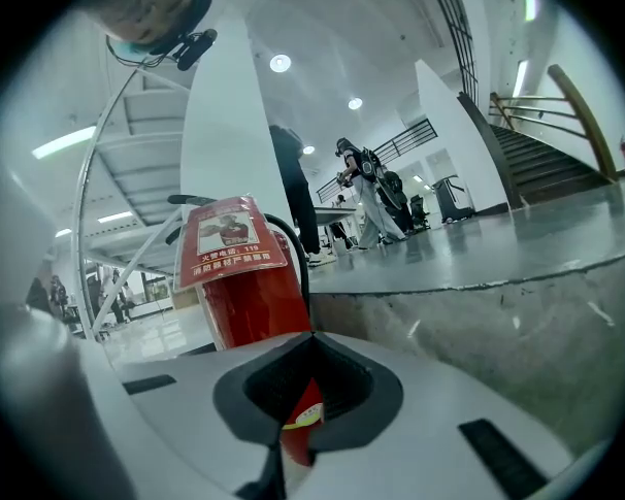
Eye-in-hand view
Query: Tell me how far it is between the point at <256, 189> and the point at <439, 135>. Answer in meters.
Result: approximately 6.016 meters
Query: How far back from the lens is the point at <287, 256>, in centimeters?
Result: approximately 20.4 centimeters
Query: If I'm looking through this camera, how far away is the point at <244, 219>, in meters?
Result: approximately 0.164 meters
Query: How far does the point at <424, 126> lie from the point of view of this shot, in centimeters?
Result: approximately 357.0 centimeters
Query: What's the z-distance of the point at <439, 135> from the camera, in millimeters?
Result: approximately 3327 millimeters
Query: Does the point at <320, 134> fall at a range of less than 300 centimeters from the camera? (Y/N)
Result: N
